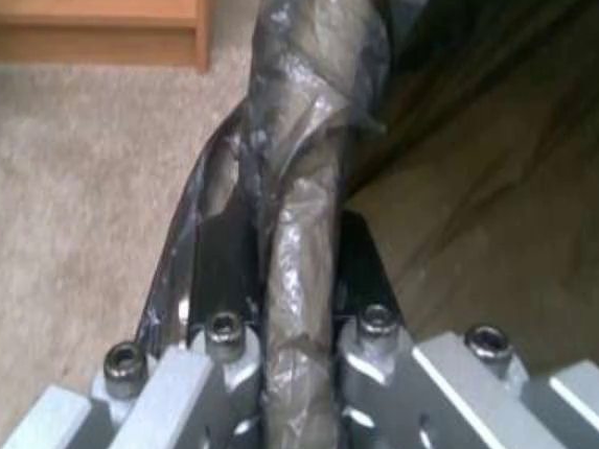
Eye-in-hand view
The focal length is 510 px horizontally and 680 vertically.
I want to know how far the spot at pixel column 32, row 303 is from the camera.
It's roughly 19.1 inches from the lens.
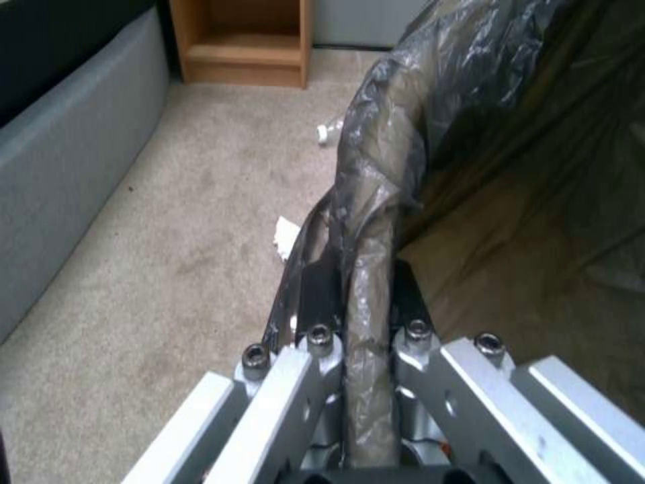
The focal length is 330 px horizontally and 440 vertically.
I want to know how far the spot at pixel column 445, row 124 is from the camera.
It's roughly 5.1 inches from the lens.
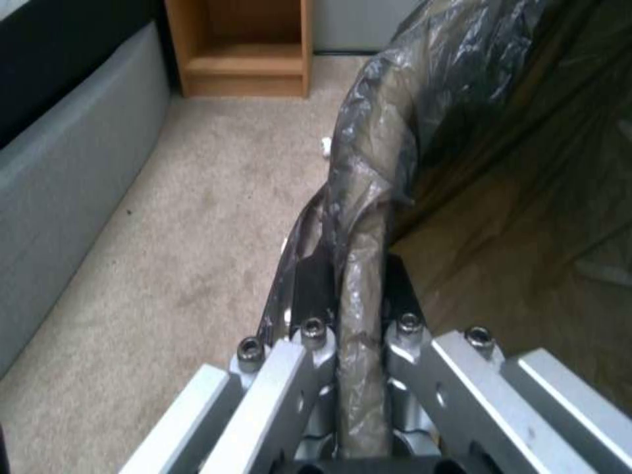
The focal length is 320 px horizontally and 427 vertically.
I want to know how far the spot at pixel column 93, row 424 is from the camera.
It's roughly 16.9 inches from the lens.
